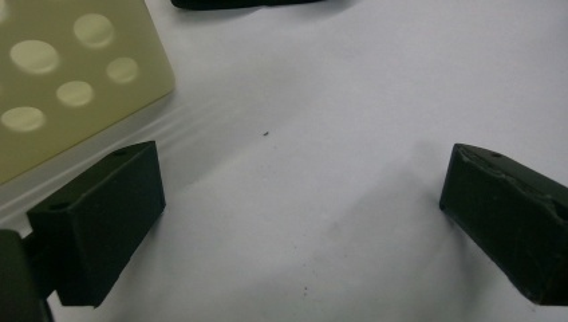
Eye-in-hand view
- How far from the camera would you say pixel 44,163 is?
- 10.3cm
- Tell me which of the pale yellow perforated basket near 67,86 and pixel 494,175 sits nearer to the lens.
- Pixel 494,175
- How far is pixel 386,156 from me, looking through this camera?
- 10.5cm
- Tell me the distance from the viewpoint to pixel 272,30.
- 13.0cm
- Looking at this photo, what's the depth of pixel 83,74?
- 8.6cm
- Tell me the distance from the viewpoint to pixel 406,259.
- 9.0cm
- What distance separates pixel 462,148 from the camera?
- 7.7cm
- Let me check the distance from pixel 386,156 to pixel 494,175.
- 4.2cm
